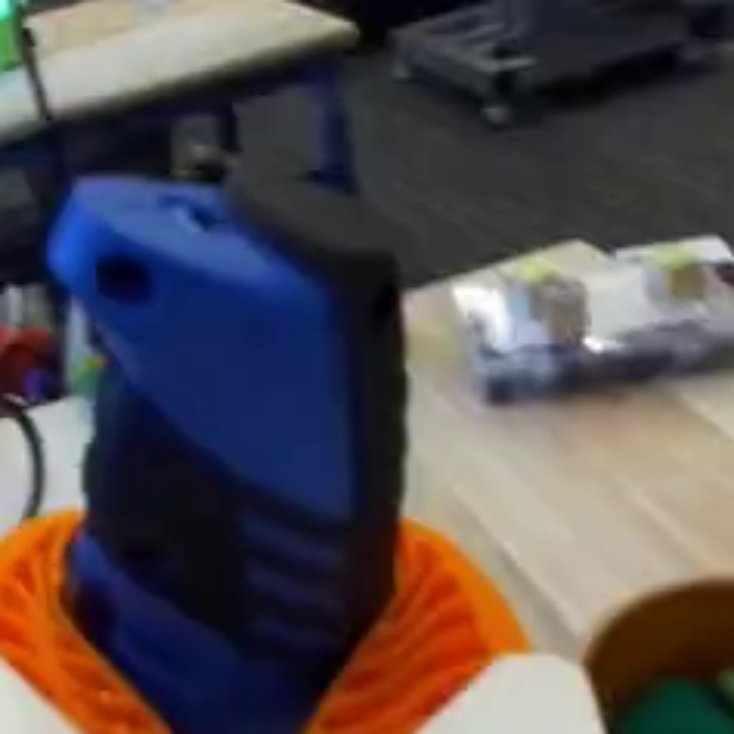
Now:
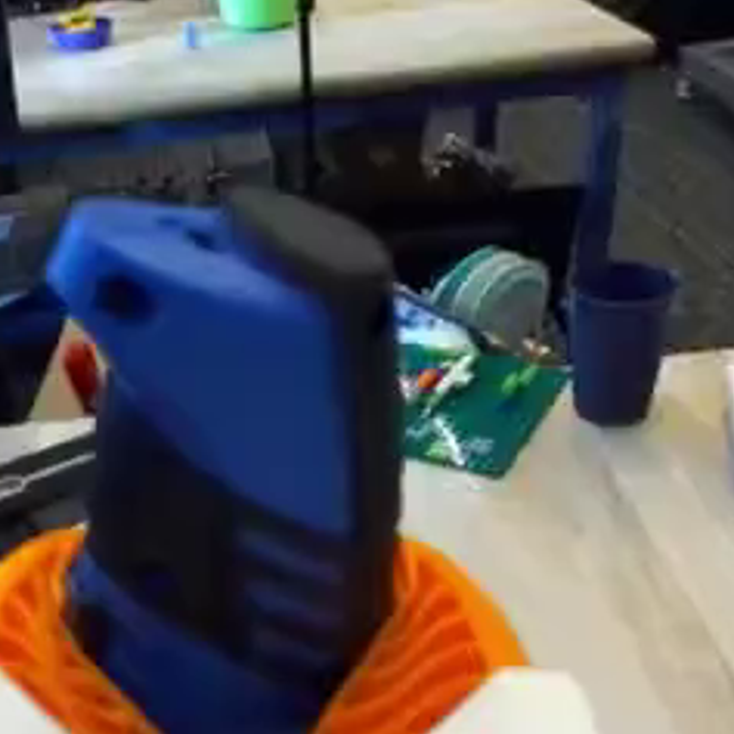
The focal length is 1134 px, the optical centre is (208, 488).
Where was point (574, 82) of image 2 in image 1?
[295, 75]
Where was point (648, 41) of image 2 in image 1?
[352, 29]
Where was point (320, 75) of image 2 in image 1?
[58, 107]
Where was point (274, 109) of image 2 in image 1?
[19, 147]
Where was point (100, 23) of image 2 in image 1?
out of view
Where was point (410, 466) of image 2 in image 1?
hidden
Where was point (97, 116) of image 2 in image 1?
out of view
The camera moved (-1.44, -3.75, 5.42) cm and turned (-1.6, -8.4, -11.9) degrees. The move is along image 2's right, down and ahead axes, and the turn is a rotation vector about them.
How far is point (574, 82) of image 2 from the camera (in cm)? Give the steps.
Same point in image 1: (295, 75)
Lens distortion: small
Without the rotation = (295, 75) rotated by (1.6, 8.4, 11.9) degrees = (557, 72)
Disparity in x = 557 - 574 = -17 px
Pixels from centre = 557 - 208 = 349 px
Depth = (focal length * move right - pixels from centre * move ahead) / disparity = (1134 * (-1.44) - 349 * 5.42) / (-17) = (-1632.96 - 1891.58) / (-17) = -3524.54 / (-17) = 207.3 cm
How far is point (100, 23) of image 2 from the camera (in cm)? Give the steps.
Same point in image 1: out of view, so can't triangulate
Depth ≈ 230.0 cm
